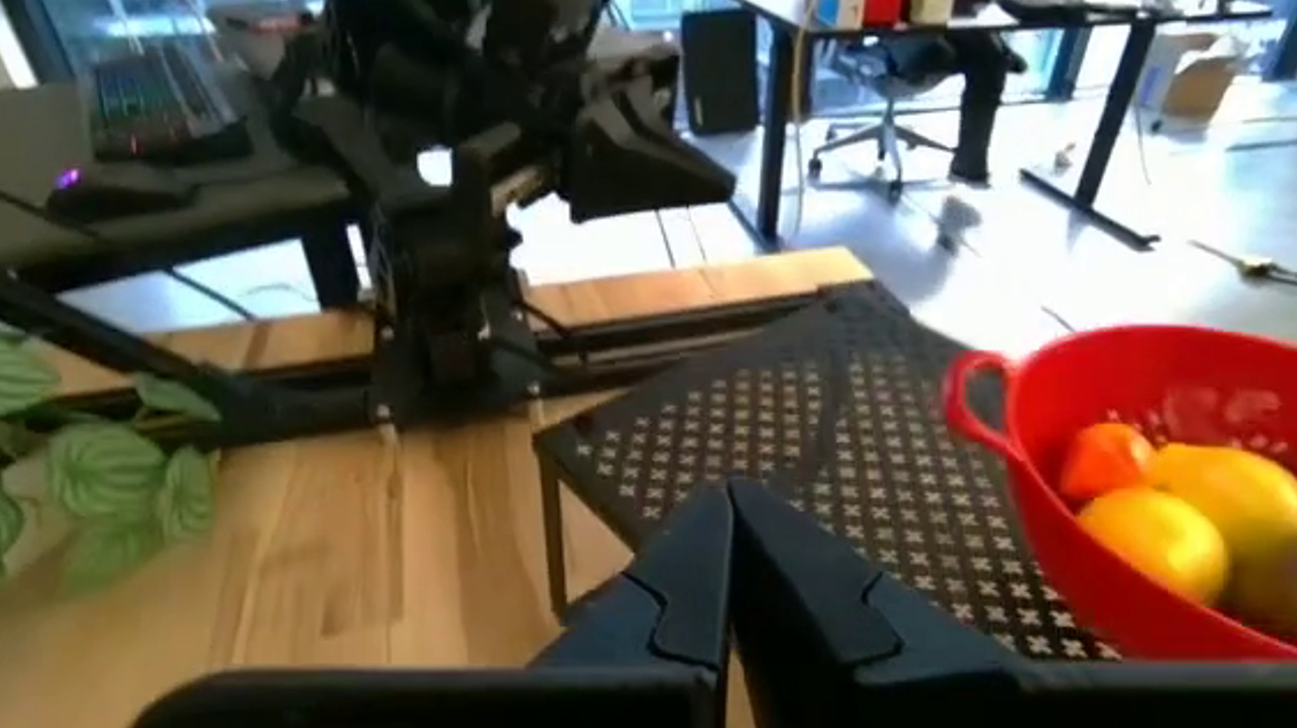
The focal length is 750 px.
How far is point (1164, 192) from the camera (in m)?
3.099
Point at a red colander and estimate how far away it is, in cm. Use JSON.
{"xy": [1208, 388], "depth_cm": 27.5}
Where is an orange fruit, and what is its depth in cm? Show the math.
Position in the image: (1109, 450)
Edges: (1062, 471), (1148, 445)
Apparent span = √((1148 − 1062)² + (471 − 445)²) = 90 px
Real span ≈ 3.0 cm
Distance from the camera = focal length × real span ÷ apparent span = 750 × 3.0 ÷ 90 = 25.0 cm
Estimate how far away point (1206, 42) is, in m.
3.787
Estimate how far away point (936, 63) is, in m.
2.714
